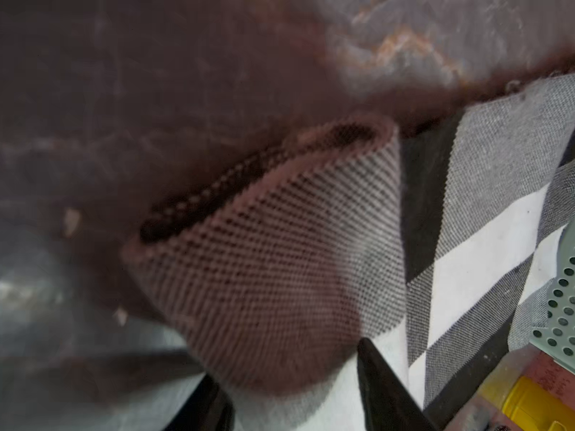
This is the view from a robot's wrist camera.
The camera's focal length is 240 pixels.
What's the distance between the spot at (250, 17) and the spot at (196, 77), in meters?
0.021
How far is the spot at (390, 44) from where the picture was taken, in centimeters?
8.9
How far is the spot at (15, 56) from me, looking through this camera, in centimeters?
4.9
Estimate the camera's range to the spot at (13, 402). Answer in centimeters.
6.6
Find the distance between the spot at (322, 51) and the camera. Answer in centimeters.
7.7
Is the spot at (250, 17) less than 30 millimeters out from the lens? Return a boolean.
false
